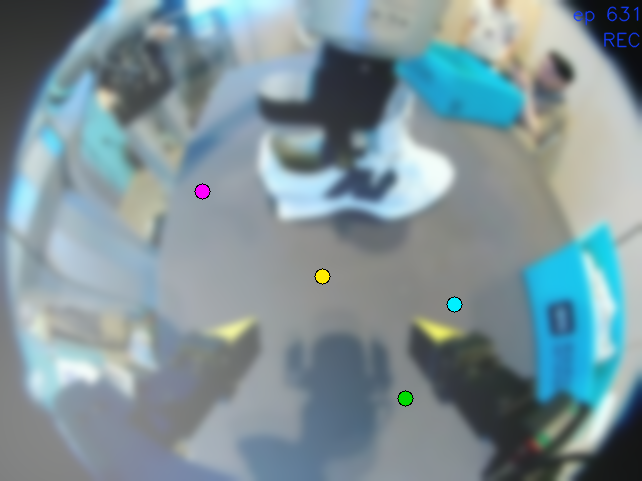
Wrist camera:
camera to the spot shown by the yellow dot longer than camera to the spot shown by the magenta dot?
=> no
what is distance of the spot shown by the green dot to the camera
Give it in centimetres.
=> 21.4
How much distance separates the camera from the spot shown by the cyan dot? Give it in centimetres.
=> 25.8
